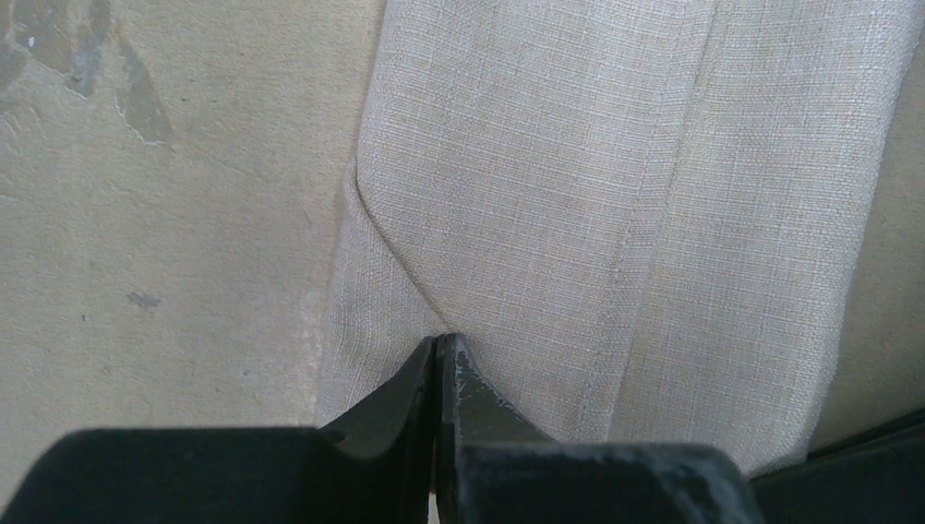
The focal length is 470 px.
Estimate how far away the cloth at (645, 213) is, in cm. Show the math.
True size ≈ 16.0 cm
Opposite edges: (345, 178), (859, 239)
Apparent size = √((859 - 345)² + (239 - 178)²) = 518 px
Distance = focal length × true size / apparent size = 470 × 16.0 / 518 = 14.5 cm
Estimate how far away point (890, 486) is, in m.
0.123
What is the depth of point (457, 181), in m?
0.147
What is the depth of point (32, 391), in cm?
16.0
